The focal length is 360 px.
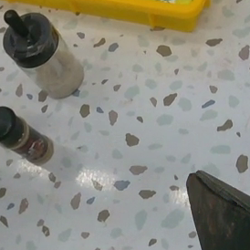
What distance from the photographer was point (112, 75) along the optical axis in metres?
0.485

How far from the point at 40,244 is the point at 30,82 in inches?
9.02

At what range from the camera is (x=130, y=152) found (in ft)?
1.446

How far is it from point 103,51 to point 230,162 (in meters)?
0.225

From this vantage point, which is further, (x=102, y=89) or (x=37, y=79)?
(x=102, y=89)

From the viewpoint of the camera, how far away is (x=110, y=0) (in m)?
0.453

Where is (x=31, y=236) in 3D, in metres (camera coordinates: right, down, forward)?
(-0.116, 0.138, 0.431)

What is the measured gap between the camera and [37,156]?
442mm

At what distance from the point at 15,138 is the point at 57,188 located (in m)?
0.098

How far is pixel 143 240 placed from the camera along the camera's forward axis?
0.400 metres

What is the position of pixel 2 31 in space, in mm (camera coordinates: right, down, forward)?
(-198, -151, 565)

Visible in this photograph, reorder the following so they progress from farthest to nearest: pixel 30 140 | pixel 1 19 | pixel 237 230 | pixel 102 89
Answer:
pixel 1 19
pixel 102 89
pixel 30 140
pixel 237 230

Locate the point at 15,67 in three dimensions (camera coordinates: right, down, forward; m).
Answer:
(-0.165, -0.088, 0.532)

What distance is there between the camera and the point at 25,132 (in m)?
0.398

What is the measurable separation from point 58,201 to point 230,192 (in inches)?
13.84

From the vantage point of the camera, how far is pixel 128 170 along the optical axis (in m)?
0.433

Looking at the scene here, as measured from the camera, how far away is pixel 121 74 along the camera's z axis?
1.584 feet

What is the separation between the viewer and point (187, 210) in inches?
15.79

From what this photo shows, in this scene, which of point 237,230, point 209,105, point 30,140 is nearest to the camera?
point 237,230

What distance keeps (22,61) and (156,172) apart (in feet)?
0.658

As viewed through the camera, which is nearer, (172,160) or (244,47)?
(172,160)

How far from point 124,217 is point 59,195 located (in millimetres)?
87

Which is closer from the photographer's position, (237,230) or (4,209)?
(237,230)
